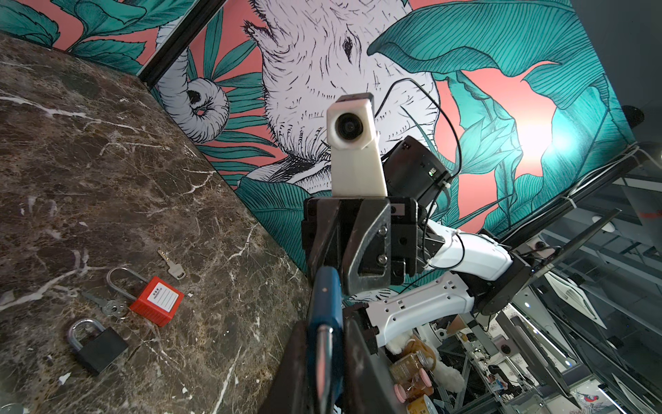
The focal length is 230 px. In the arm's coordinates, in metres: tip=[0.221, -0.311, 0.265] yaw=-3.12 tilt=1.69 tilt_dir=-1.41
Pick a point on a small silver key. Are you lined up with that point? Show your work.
Small silver key: pixel (176, 270)
Spot straight below the gripper: below the image
Error right in the image ≈ -0.058 m
Error up in the image ≈ 0.237 m
Image right, in the arm's axes = (cos(yaw), sin(yaw)) = (cos(-3.12), sin(-3.12)) = (-1.000, -0.022)
Image up, in the arm's axes = (-sin(yaw), cos(yaw)) = (0.022, -1.000)
Move = error right × image right + error up × image up = -0.058 × (-1.000, -0.022) + 0.237 × (0.022, -1.000) = (0.063, -0.236) m
Target = tip + move = (0.221, -0.311) + (0.063, -0.236) = (0.284, -0.547) m
Length of the move = √(0.063² + (-0.236)²) = 0.244 m
Lined up (within 0.02 m)? 0.244 ≥ 0.02, so no
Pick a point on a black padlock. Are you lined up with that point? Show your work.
Black padlock: pixel (95, 355)
Spot straight below the gripper: below the image
Error right in the image ≈ -0.054 m
Error up in the image ≈ 0.100 m
Image right, in the arm's axes = (cos(yaw), sin(yaw)) = (cos(-3.12), sin(-3.12)) = (-1.000, -0.022)
Image up, in the arm's axes = (-sin(yaw), cos(yaw)) = (0.022, -1.000)
Move = error right × image right + error up × image up = -0.054 × (-1.000, -0.022) + 0.100 × (0.022, -1.000) = (0.056, -0.099) m
Target = tip + move = (0.221, -0.311) + (0.056, -0.099) = (0.277, -0.410) m
Length of the move = √(0.056² + (-0.099)²) = 0.114 m
Lined up (within 0.02 m)? 0.114 ≥ 0.02, so no
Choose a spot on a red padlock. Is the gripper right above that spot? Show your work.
Red padlock: pixel (157, 302)
Spot straight below the gripper: below the image
Error right in the image ≈ -0.046 m
Error up in the image ≈ 0.168 m
Image right, in the arm's axes = (cos(yaw), sin(yaw)) = (cos(-3.12), sin(-3.12)) = (-1.000, -0.022)
Image up, in the arm's axes = (-sin(yaw), cos(yaw)) = (0.022, -1.000)
Move = error right × image right + error up × image up = -0.046 × (-1.000, -0.022) + 0.168 × (0.022, -1.000) = (0.050, -0.167) m
Target = tip + move = (0.221, -0.311) + (0.050, -0.167) = (0.271, -0.478) m
Length of the move = √(0.050² + (-0.167)²) = 0.174 m
Lined up (within 0.02 m)? 0.174 ≥ 0.02, so no
